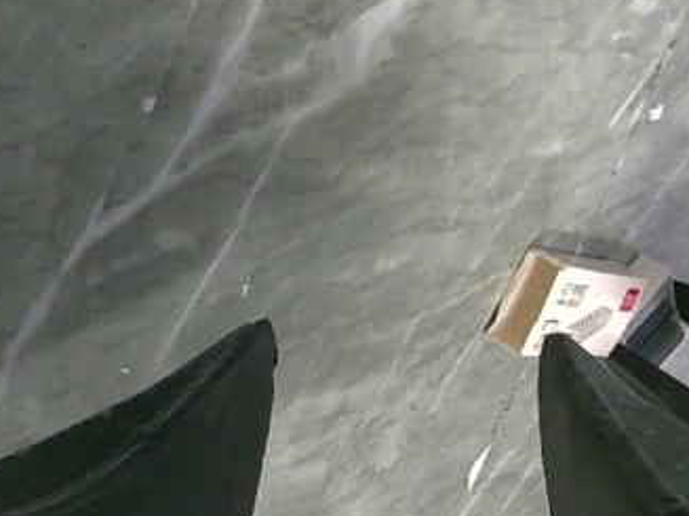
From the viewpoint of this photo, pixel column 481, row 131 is 20.0 centimetres away.
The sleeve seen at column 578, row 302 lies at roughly 24.5 centimetres from the camera.
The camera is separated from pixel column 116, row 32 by 13.5 centimetres.
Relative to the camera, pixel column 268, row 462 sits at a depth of 21.8 centimetres.
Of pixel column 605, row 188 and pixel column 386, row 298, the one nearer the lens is pixel column 386, row 298.
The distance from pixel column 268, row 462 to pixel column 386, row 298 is 5.3 centimetres.
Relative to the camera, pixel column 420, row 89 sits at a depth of 18.0 centimetres.
